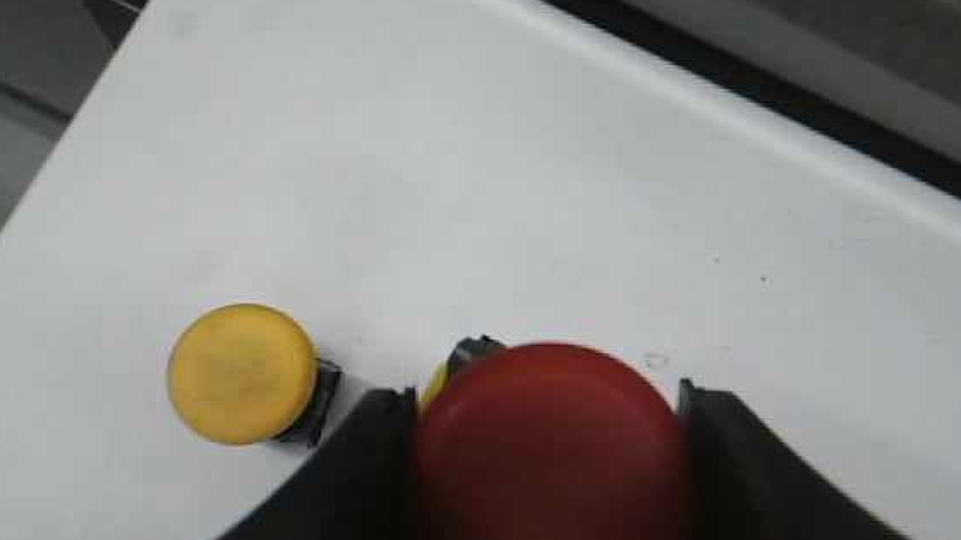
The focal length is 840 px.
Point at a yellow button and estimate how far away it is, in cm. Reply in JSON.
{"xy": [241, 372], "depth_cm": 22.3}
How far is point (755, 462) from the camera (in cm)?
9.7
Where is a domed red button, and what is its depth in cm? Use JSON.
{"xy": [550, 501], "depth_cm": 10.4}
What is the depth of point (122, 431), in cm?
28.4
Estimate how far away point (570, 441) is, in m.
0.106
